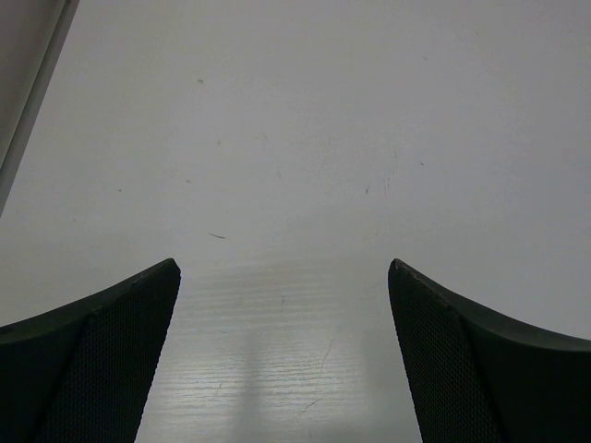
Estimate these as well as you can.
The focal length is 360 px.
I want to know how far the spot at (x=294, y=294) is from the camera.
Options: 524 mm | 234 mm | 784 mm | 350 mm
234 mm
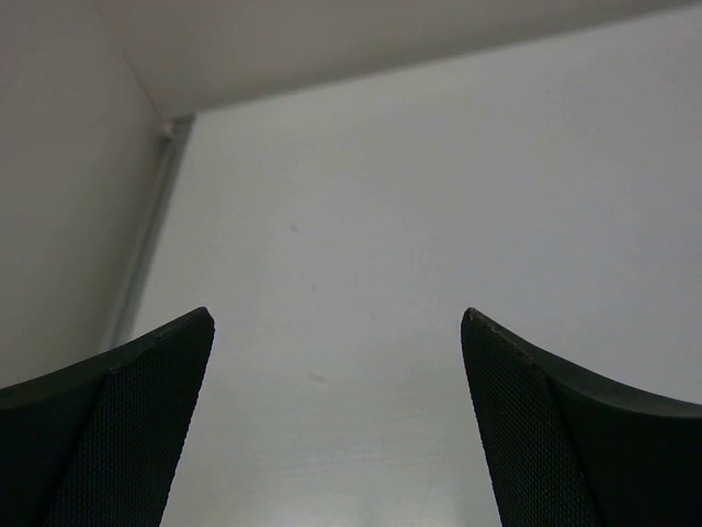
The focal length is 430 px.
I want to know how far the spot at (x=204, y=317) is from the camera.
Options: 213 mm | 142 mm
142 mm
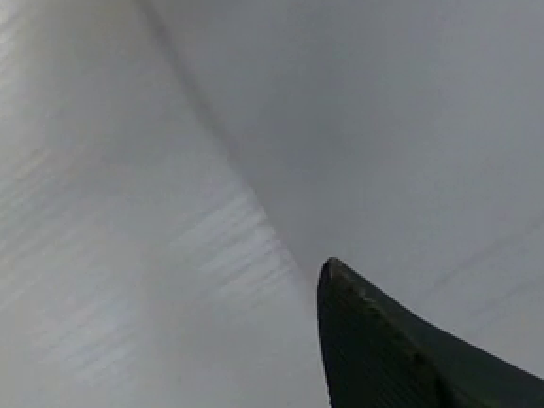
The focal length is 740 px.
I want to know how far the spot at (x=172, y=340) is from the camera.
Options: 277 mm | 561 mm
277 mm
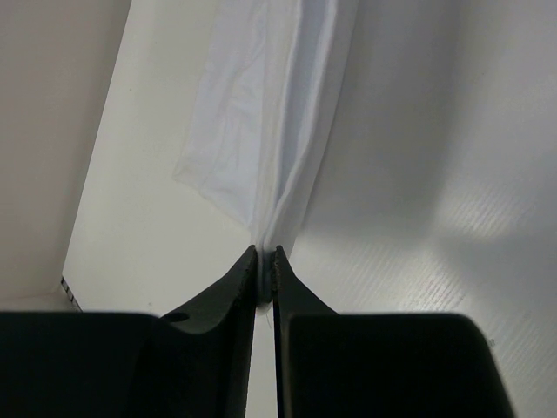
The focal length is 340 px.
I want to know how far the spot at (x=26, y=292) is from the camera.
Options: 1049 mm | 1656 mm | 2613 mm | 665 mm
665 mm
